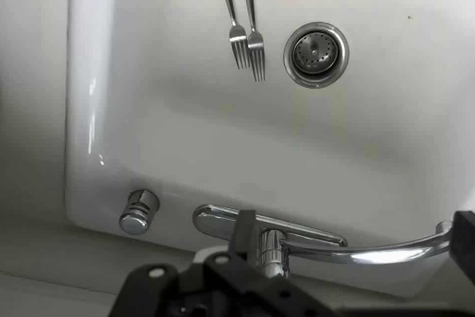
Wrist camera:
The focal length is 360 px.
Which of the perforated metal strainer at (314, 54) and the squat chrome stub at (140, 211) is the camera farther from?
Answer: perforated metal strainer
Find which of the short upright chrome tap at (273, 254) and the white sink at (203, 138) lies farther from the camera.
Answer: white sink
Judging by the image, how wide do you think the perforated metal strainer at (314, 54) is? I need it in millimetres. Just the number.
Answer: 80
